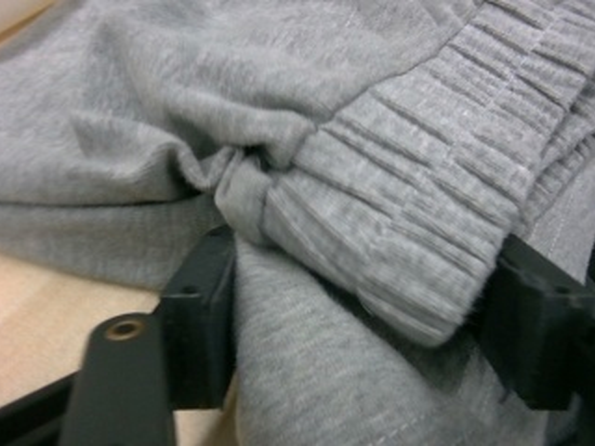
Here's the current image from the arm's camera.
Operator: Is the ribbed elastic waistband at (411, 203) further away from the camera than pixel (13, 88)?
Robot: No
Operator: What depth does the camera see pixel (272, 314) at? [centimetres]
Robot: I'd say 8.2 cm.
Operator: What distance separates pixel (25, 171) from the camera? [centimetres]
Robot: 9.9 cm from the camera.
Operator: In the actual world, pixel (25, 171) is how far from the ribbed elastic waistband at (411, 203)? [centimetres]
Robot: Looks like 9.1 cm.
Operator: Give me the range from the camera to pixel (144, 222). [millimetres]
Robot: Estimated at 99 mm.
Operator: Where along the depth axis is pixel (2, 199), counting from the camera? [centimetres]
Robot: The depth is 10.0 cm.
